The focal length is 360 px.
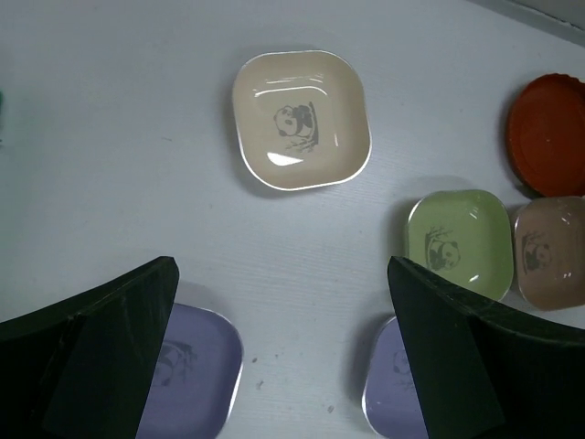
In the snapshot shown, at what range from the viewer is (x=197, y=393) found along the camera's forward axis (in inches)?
14.54

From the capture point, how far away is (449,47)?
0.459 meters

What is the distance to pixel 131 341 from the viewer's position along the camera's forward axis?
0.109m

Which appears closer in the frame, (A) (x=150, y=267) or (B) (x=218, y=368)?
(A) (x=150, y=267)

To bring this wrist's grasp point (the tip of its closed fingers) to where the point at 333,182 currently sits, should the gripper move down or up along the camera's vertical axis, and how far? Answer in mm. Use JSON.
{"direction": "up", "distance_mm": 61}

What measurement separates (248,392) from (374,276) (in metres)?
0.192

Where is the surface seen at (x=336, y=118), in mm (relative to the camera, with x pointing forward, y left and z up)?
(416, -49, 124)

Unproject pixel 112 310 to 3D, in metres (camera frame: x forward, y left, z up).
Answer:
(0.098, 0.050, -0.024)

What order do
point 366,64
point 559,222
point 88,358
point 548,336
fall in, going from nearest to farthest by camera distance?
1. point 548,336
2. point 88,358
3. point 366,64
4. point 559,222

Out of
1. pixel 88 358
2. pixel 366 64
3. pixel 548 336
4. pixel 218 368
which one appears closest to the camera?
pixel 548 336

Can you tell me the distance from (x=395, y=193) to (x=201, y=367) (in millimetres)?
294

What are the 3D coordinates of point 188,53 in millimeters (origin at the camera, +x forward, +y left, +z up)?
(378, 113, 182)

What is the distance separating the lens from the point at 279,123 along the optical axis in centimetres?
39.9

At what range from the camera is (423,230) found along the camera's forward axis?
0.439 meters

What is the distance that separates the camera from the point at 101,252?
352mm

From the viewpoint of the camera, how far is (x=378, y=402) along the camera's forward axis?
0.416 meters

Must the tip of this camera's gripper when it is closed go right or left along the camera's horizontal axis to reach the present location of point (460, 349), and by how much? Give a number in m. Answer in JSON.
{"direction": "right", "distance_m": 0.047}

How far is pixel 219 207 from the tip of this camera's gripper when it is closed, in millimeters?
246

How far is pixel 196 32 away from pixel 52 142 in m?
0.185

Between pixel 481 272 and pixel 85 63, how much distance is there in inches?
19.99

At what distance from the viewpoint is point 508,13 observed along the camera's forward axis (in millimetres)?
485

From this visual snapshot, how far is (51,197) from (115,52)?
15.8 centimetres

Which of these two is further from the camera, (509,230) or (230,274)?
(509,230)

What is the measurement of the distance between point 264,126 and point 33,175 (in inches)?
9.15

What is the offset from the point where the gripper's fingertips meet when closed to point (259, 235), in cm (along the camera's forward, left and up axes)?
(24.2, 3.3, 0.4)

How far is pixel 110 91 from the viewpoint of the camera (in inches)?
14.09

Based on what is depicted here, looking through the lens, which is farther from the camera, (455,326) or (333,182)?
(333,182)
